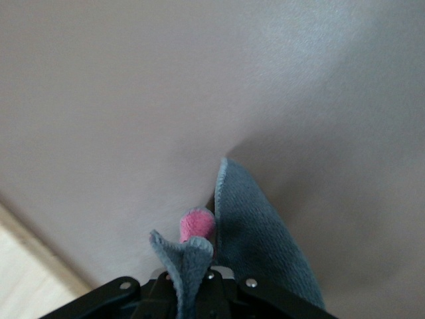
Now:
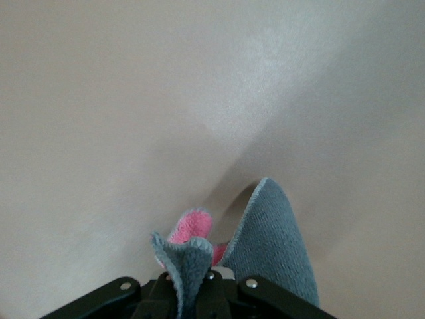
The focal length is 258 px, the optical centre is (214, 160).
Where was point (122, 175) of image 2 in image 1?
[191, 56]
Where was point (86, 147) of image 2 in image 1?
[143, 28]
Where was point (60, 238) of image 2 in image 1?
[125, 152]
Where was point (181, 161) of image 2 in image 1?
[268, 19]
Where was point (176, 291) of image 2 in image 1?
on the gripper
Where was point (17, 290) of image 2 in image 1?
[88, 220]
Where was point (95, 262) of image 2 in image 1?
[169, 177]
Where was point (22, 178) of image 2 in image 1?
[76, 84]
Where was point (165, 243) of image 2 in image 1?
on the gripper
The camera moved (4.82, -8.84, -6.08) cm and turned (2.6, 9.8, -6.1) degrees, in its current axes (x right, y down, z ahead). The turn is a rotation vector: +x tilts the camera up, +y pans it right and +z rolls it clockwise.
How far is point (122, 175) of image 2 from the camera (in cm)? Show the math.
In image 1: (191, 56)
Lens distortion: small
Corrected for the turn = (191, 56) rotated by (-2.6, -9.8, 6.1) degrees = (157, 63)
Parallax in y = 63 - 175 = -112 px
Pixels from centre = 63 - 160 = -97 px
Depth = (focal length * move down - pixels from centre * move ahead) / parallax = (258 * (-8.84) - (-97) * (-6.08)) / (-112) = (-2280.72 - 589.76) / (-112) = -2870.48 / (-112) = 25.6 cm
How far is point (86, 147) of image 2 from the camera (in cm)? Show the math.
In image 1: (143, 28)
Lens distortion: small
Corrected for the turn = (143, 28) rotated by (-2.6, -9.8, 6.1) degrees = (110, 26)
Parallax in y = 26 - 147 = -121 px
Pixels from centre = 26 - 160 = -134 px
Depth = (focal length * move down - pixels from centre * move ahead) / parallax = (258 * (-8.84) - (-134) * (-6.08)) / (-121) = (-2280.72 - 814.72) / (-121) = -3095.44 / (-121) = 25.6 cm
